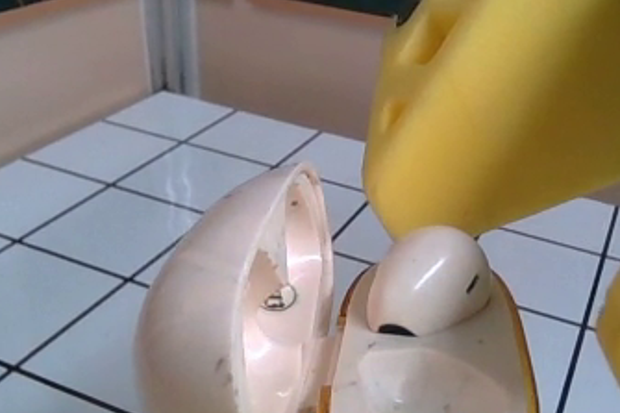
From the camera's view, which way should the white earbud @ (432, 284) not be slid if it is meant to get closer to the lid sideways: left or right?
Right.
Would cropping away the right half of the photo leave the white earbud @ (432, 284) in it?
No.
